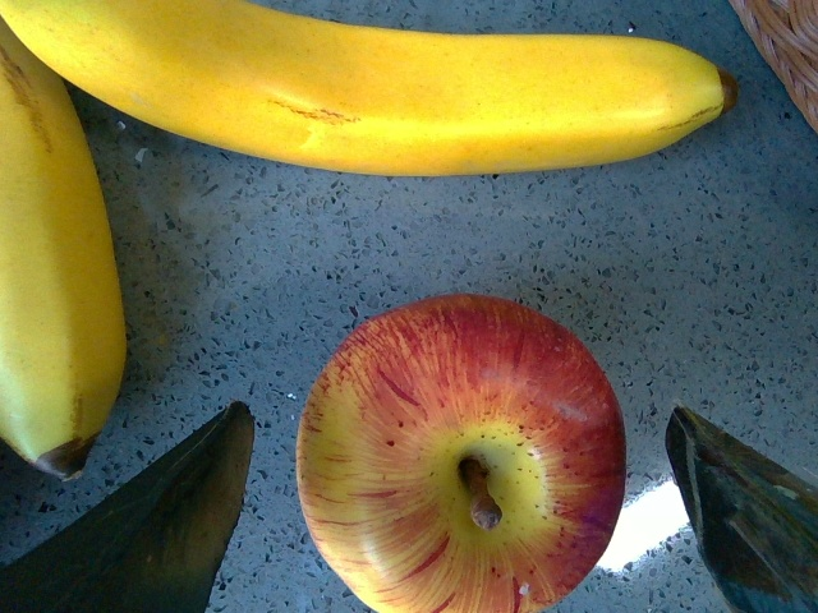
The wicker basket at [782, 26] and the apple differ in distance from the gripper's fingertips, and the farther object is the wicker basket.
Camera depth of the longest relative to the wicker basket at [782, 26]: closer.
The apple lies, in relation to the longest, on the right side of it in the image.
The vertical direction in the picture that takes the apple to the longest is up.
